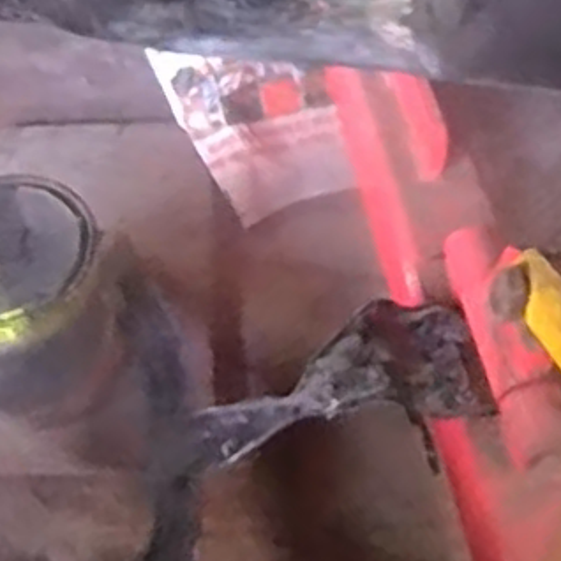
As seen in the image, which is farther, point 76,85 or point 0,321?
point 76,85

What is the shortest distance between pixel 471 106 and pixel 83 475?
61.3 cm

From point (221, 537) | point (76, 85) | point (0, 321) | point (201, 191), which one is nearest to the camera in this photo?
point (0, 321)

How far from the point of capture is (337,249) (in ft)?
3.648

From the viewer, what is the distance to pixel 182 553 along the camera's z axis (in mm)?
817

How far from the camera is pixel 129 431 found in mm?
974

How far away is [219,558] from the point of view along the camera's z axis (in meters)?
0.930

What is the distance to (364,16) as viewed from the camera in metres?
0.423

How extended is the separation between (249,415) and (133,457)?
215 mm

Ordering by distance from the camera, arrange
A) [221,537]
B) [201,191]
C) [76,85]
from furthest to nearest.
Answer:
[76,85]
[201,191]
[221,537]

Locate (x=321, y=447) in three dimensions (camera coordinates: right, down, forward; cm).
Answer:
(4.0, 16.4, 99.9)

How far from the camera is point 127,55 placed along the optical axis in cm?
128.9

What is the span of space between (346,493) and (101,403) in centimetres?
25.2

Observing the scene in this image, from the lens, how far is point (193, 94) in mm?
1134

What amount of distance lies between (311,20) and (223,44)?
45mm

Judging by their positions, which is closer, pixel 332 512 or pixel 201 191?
pixel 332 512

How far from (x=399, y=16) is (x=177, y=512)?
0.528 metres

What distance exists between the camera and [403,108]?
0.941 meters

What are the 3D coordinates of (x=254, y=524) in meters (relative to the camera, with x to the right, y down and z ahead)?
(-0.025, 0.224, 0.928)

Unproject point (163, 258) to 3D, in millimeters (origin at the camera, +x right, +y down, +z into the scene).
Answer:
(-131, -25, 1091)

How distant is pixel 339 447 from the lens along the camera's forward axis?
0.996 m

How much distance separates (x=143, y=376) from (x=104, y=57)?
0.537 m

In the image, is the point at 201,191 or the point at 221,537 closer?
the point at 221,537
